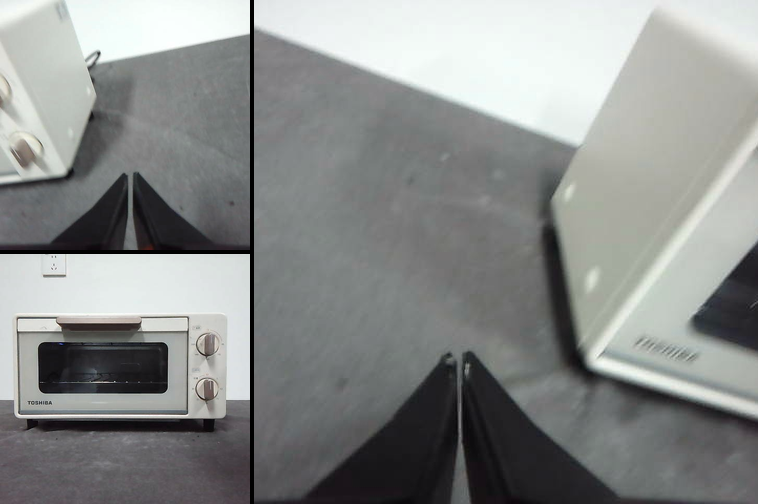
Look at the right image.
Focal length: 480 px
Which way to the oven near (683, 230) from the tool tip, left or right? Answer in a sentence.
The oven near (683, 230) lies to the gripper's right.

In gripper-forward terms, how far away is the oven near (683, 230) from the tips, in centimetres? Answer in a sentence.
To be level with the oven near (683, 230), the gripper must still advance 12.2 cm.

